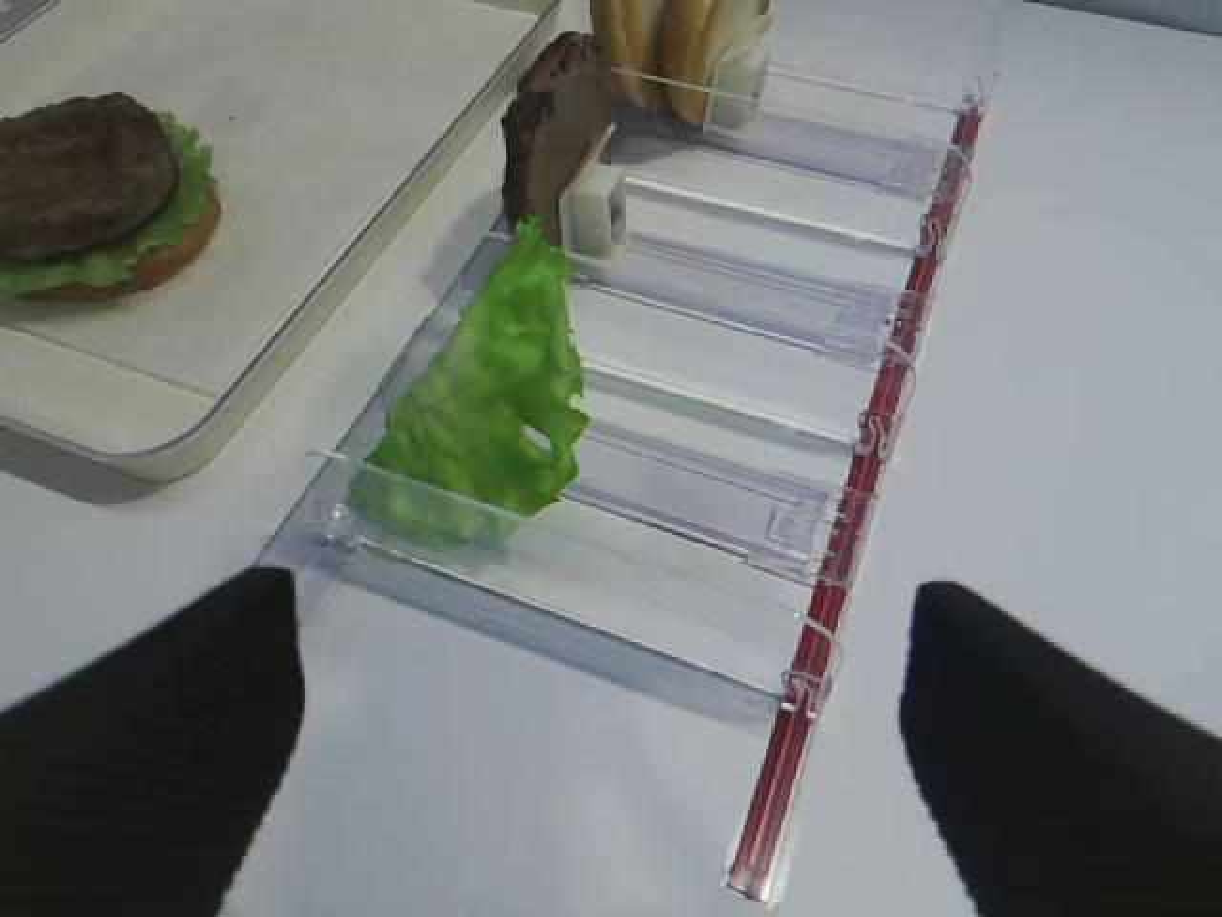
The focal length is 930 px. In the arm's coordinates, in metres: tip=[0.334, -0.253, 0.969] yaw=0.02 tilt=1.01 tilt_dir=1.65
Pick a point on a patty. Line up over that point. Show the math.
Patty: pixel (86, 163)
Spot straight below the gripper: (660, 883)
Offset right in the image: about -0.235 m
Offset up in the image: about 0.272 m
Image right, in the arm's axes = (cos(yaw), sin(yaw)) = (cos(0.02), sin(0.02)) = (1.000, 0.020)
Image up, in the arm's axes = (-sin(yaw), cos(yaw)) = (-0.020, 1.000)
Move = offset right * image right + offset up * image up = -0.235 * (1.000, 0.020) + 0.272 * (-0.020, 1.000) = (-0.240, 0.267) m
Target = tip + move = (0.334, -0.253) + (-0.240, 0.267) = (0.094, 0.014) m
Length of the move = sqrt((-0.240)^2 + 0.267^2) = 0.359 m
Lined up before the move (within 0.02 m)? 0.359 >= 0.02, so no
